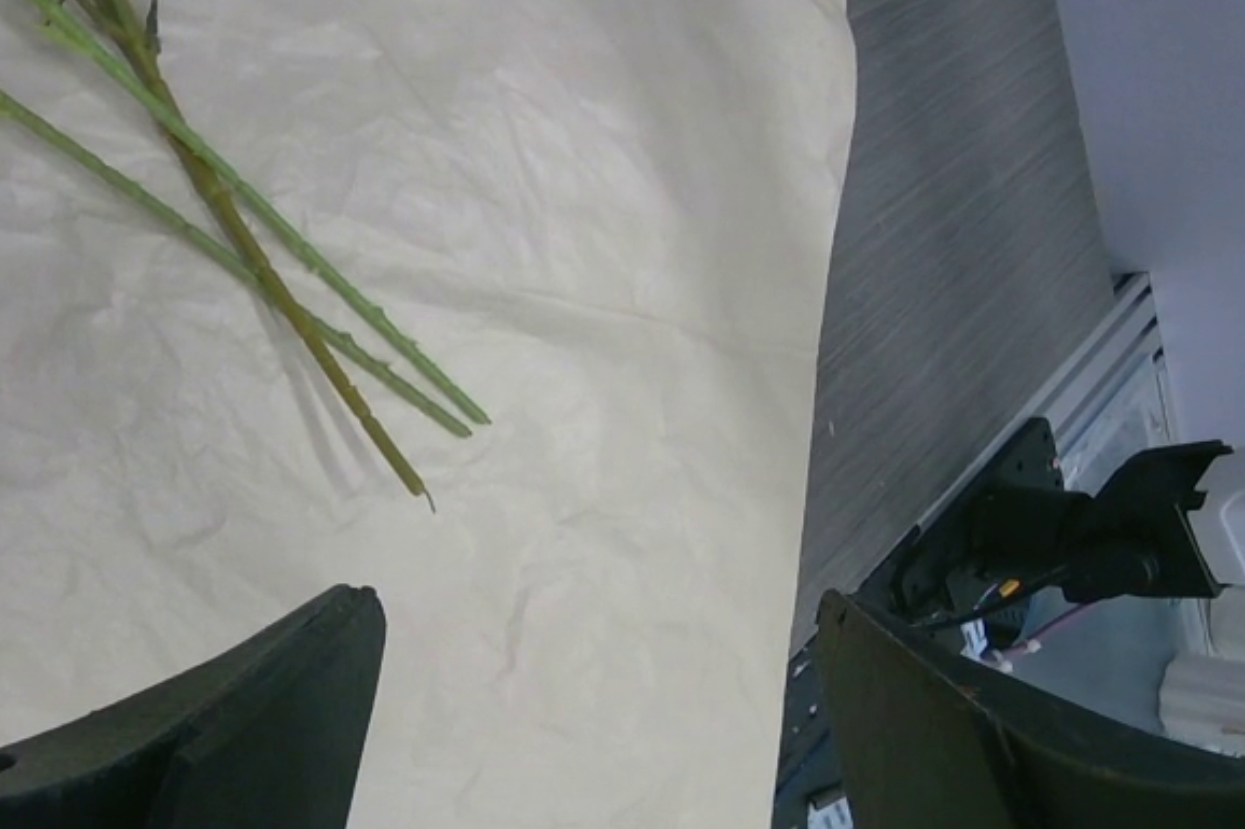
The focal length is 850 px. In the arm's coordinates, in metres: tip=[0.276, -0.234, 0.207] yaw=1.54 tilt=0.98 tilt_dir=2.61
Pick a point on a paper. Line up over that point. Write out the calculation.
Paper: pixel (578, 175)
Spot straight below the gripper: (291, 522)
Offset right in the image ≈ 0.122 m
Offset up in the image ≈ 0.144 m
Image right, in the arm's axes = (cos(yaw), sin(yaw)) = (cos(1.54), sin(1.54)) = (0.031, 1.000)
Image up, in the arm's axes = (-sin(yaw), cos(yaw)) = (-1.000, 0.031)
Move = offset right × image right + offset up × image up = 0.122 × (0.031, 1.000) + 0.144 × (-1.000, 0.031) = (-0.140, 0.126) m
Target = tip + move = (0.276, -0.234) + (-0.140, 0.126) = (0.136, -0.108) m
Distance to move = √((-0.140)² + 0.126²) = 0.188 m
Lined up before the move (within 0.02 m)? 0.188 ≥ 0.02, so no
